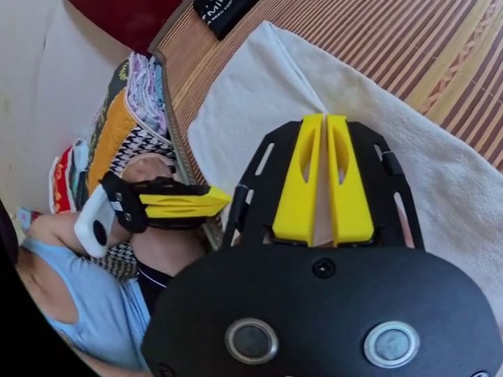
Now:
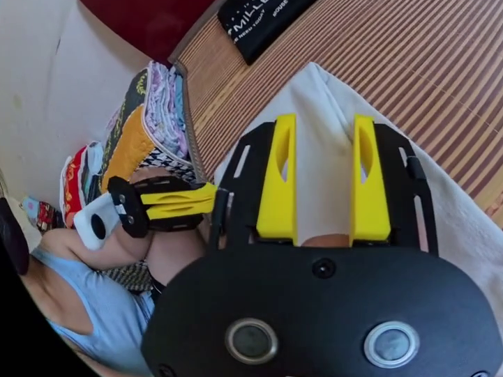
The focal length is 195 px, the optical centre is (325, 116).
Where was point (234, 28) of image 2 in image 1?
[208, 13]
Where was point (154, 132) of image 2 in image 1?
[136, 110]
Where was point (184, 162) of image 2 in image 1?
[164, 140]
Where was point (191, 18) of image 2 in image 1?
[169, 9]
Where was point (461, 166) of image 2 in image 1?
[389, 79]
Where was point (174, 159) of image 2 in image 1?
[154, 136]
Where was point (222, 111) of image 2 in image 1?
[196, 83]
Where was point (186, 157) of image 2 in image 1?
[166, 135]
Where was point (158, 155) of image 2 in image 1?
[139, 132]
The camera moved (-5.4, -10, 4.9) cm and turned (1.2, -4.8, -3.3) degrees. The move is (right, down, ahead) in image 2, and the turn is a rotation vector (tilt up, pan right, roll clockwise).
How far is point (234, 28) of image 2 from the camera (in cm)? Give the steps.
In image 1: (208, 13)
Lens distortion: too large to triangulate
Estimated depth ≈ 65.5 cm
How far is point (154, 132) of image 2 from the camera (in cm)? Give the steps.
In image 1: (136, 110)
Lens distortion: too large to triangulate
Estimated depth ≈ 49.9 cm
